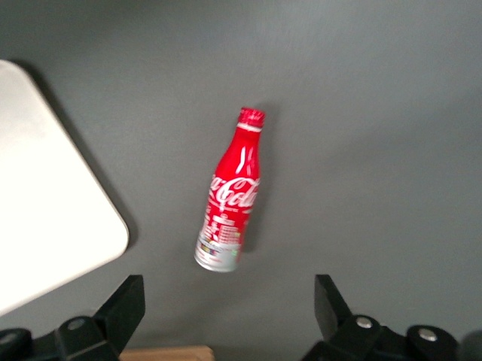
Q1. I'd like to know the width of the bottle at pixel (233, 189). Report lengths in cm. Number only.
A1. 4.9

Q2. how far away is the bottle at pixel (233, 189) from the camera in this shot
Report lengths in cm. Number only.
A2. 30.0

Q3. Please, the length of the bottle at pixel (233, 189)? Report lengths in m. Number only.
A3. 0.185

